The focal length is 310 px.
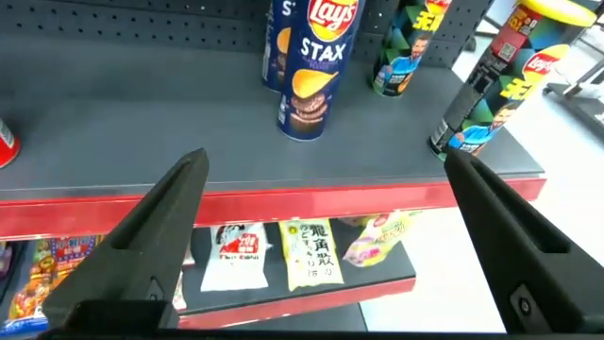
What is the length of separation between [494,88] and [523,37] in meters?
0.059

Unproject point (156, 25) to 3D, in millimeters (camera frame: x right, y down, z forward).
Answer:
(-223, -221, 472)

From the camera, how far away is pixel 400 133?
1.520 ft

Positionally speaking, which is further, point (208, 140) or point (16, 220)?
point (208, 140)

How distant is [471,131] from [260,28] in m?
0.359

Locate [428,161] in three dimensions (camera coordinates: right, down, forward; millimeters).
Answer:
(178, -13, 435)

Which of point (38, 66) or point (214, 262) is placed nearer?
point (38, 66)

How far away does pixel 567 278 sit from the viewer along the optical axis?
6.8 centimetres

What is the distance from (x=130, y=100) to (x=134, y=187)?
0.479 feet

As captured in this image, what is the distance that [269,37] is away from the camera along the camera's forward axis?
1.362 feet

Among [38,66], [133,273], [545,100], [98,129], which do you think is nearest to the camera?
[133,273]

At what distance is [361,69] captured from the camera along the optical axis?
574mm

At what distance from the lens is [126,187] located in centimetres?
30.4

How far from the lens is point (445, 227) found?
1.507 meters

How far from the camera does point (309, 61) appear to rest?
0.316m

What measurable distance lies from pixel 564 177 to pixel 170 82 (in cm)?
256.8

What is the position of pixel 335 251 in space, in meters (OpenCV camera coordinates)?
(0.086, 0.207, 0.795)

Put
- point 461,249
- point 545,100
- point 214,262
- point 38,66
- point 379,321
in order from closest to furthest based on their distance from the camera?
1. point 38,66
2. point 214,262
3. point 379,321
4. point 461,249
5. point 545,100

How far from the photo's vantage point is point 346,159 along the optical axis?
0.398 metres

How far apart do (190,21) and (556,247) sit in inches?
20.90

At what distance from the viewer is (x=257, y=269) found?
0.693m

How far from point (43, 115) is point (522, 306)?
0.448 meters

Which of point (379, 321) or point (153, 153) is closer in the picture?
point (153, 153)
